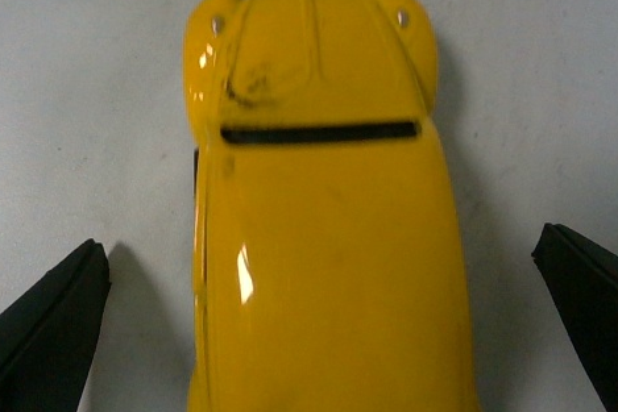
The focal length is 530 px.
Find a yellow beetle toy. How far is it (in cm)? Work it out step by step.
Location: (326, 242)
Edges: (195, 211), (454, 209)
Size in the image = sqrt((454 - 195)^2 + (211 - 209)^2) = 259 px
Real size: about 4.1 cm
Distance from the camera = focal length * real size / size in the image = 530 * 4.1 / 259 = 8.4 cm
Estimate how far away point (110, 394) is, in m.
0.096
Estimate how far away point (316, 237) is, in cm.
7.8
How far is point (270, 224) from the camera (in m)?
0.078
